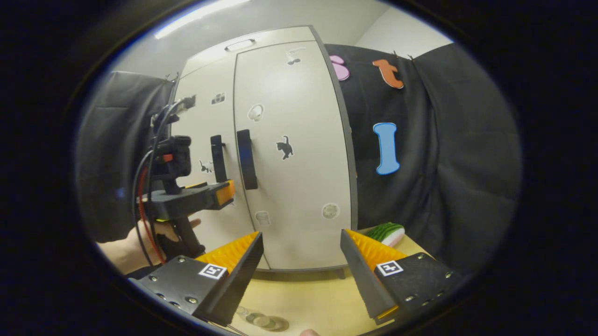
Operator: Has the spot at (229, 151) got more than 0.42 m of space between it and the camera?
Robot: no
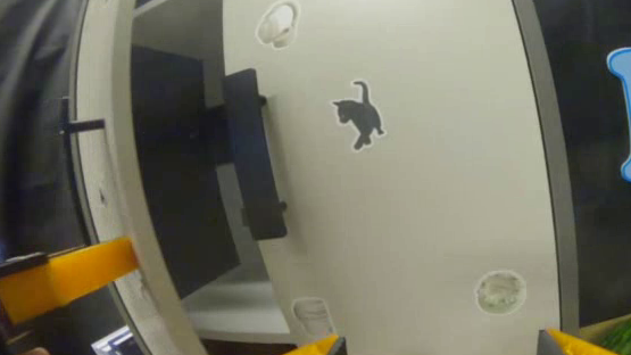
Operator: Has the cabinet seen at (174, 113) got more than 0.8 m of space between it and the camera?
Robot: no
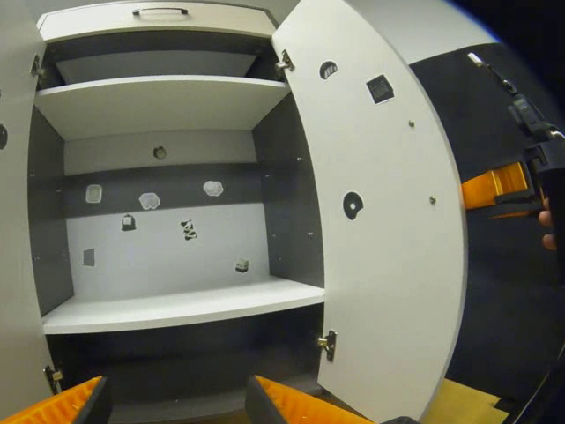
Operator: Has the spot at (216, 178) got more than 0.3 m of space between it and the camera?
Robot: yes
